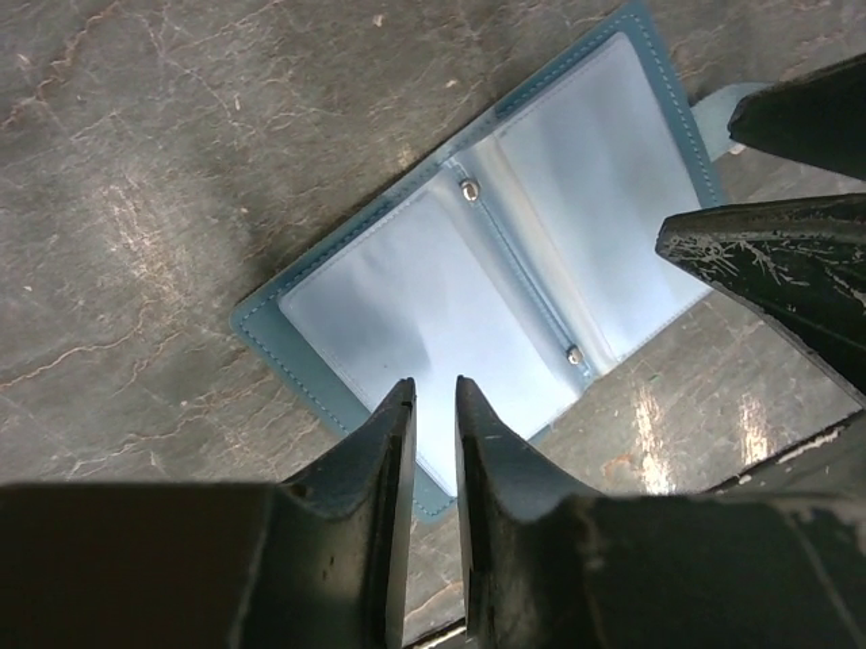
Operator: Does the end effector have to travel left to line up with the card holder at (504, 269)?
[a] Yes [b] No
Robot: [b]
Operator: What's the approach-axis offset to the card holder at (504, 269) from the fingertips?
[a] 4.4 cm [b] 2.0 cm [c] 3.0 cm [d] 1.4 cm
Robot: [a]
